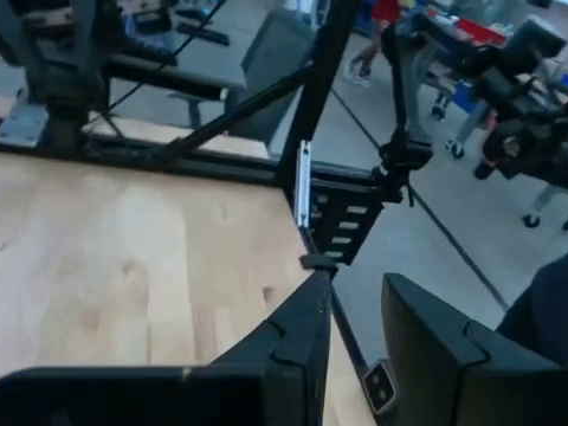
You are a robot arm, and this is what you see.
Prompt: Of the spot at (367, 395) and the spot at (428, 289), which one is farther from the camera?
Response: The spot at (428, 289).

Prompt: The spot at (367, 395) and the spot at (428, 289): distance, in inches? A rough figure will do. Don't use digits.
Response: Sixty-nine inches.

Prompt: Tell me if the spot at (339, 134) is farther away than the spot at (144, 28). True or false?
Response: True.

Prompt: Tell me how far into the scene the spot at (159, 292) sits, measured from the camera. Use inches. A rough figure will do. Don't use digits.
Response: Eighteen inches.

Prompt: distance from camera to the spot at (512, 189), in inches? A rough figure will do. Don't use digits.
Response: One hundred forty-four inches.

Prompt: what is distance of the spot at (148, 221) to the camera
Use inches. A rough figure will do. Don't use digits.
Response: Twenty-two inches.

